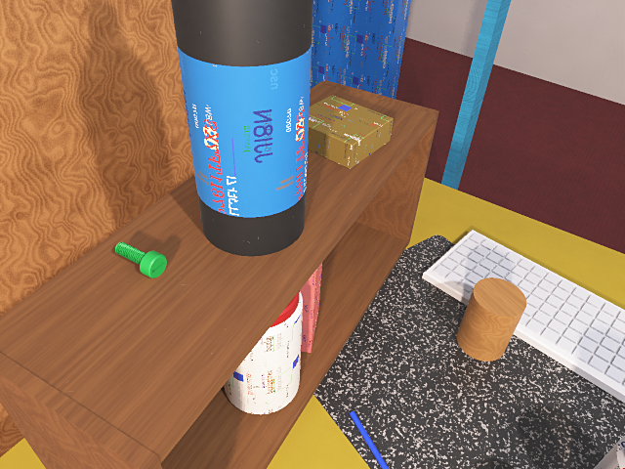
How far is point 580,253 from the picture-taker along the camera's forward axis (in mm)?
737

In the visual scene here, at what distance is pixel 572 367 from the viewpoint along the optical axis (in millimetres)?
576

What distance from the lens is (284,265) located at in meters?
0.391

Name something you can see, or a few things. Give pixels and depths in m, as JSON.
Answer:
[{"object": "box", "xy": [346, 131], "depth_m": 0.499}, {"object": "keyboard", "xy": [550, 311], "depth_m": 0.626}, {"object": "bolt", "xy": [146, 261], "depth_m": 0.364}, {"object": "cylinder", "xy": [490, 319], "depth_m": 0.541}]

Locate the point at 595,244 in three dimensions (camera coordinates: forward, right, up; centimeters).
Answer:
(75.3, 42.7, -1.5)

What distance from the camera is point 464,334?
0.585 metres

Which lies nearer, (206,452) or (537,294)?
(206,452)

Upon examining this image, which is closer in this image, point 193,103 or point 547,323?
point 193,103

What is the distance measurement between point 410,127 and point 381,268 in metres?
0.204

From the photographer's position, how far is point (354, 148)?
1.593ft

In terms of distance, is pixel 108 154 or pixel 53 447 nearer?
pixel 53 447

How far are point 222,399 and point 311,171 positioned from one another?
0.255 m

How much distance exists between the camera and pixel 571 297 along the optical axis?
645mm

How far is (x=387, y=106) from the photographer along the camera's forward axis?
1.983ft

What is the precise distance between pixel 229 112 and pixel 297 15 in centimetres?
7.1

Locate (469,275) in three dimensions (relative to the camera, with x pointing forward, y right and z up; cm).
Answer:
(66.9, 21.0, -5.4)

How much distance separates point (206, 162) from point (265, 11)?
11.4cm

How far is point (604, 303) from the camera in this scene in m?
0.644
